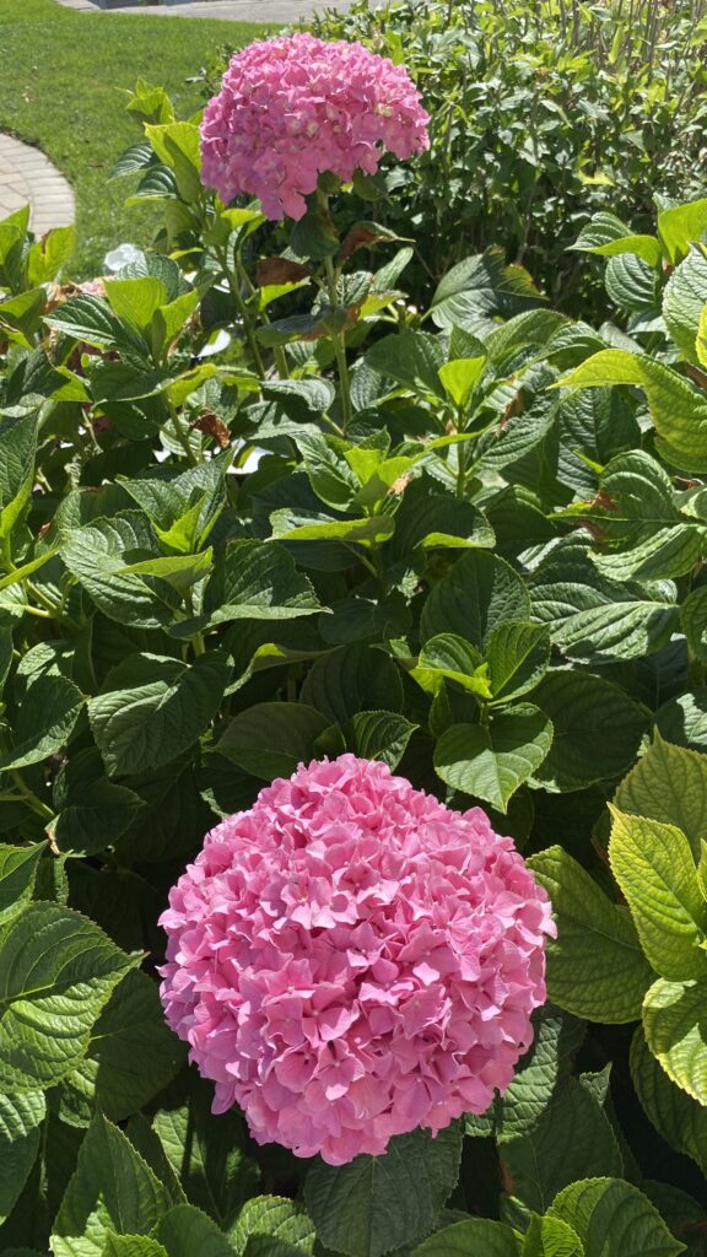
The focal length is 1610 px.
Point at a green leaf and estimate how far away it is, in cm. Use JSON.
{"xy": [591, 945], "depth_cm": 77.7}
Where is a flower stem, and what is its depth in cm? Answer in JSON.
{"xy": [340, 349], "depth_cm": 118.3}
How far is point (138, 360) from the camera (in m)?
1.056
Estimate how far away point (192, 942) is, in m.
0.748
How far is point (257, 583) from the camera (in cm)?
90.5
